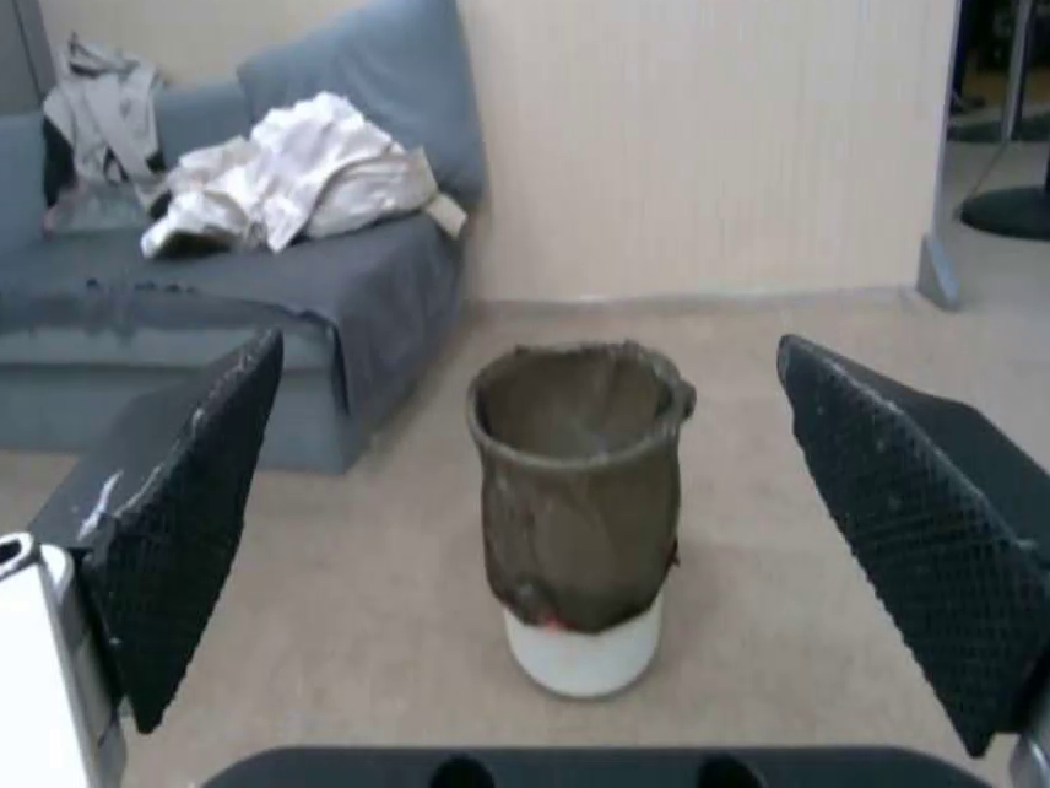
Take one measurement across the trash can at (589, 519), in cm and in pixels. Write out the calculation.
Real size ≈ 20.9 cm
Edge pixels: (482, 519), (677, 519)
Size in pixels = 677 − 482 = 195 px
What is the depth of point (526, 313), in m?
1.65
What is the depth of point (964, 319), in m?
1.31
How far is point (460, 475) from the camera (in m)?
1.08
